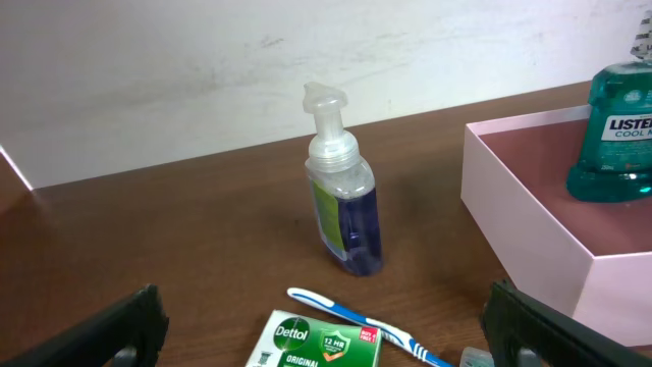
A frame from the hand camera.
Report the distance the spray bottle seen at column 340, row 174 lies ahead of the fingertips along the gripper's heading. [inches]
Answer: Roughly 6.5 in ahead of the tips.
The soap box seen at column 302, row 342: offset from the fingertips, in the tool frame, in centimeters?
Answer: Measured from the fingertips in the tool frame, the soap box seen at column 302, row 342 lies 1.7 cm left, 13.2 cm down and 9.1 cm forward.
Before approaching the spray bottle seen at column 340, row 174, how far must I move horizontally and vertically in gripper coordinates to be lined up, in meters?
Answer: Move the gripper 0.011 m right and 0.035 m down.
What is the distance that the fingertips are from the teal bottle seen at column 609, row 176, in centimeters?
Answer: roughly 36.2 cm
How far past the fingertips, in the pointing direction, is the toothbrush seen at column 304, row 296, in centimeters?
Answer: Approximately 15.1 cm.
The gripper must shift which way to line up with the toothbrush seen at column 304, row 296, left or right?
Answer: I'd say left.
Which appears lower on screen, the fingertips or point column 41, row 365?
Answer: Point column 41, row 365 is lower in the photo.
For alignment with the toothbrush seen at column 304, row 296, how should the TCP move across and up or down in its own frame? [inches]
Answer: The alignment correction needed for the toothbrush seen at column 304, row 296 in the tool frame is 0.8 in left and 5.8 in down.
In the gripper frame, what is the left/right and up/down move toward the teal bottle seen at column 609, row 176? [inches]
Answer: The alignment correction needed for the teal bottle seen at column 609, row 176 in the gripper's own frame is 11.0 in right and 2.5 in down.
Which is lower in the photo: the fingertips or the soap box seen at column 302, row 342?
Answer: In the photo, the soap box seen at column 302, row 342 appears lower than the fingertips.
